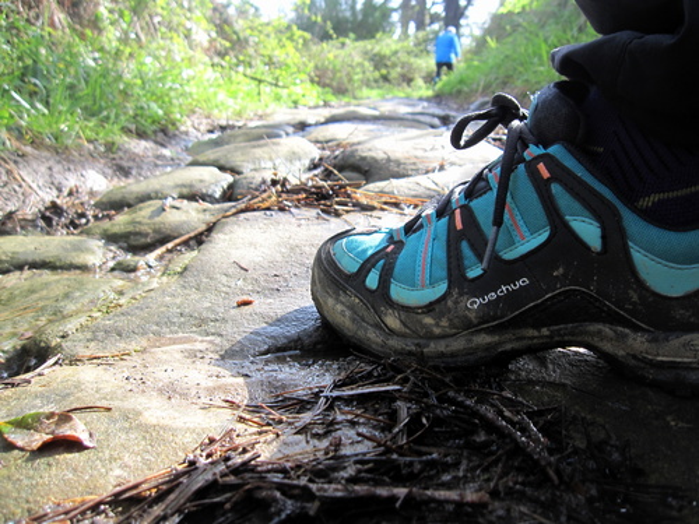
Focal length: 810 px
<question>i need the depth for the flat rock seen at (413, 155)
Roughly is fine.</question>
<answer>About 2.2 metres from the camera.</answer>
